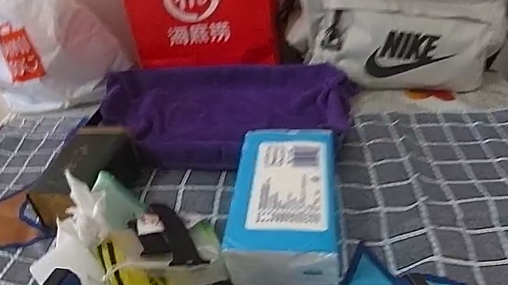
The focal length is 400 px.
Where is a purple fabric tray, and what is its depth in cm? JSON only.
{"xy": [186, 118], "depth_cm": 56.2}
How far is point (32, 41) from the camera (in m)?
0.534
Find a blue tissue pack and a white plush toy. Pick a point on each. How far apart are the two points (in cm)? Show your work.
Blue tissue pack: pixel (280, 242), depth ≈ 29.8 cm
White plush toy: pixel (84, 230), depth ≈ 29.5 cm
Offset across the image ≈ 15.1 cm
Depth offset = 29.8 − 29.5 = 0.3 cm
Total distance = √(offset across the image² + depth offset²) = √(15.1² + 0.3²) = 15.1 cm
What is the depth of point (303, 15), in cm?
59.2
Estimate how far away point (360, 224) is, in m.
0.374
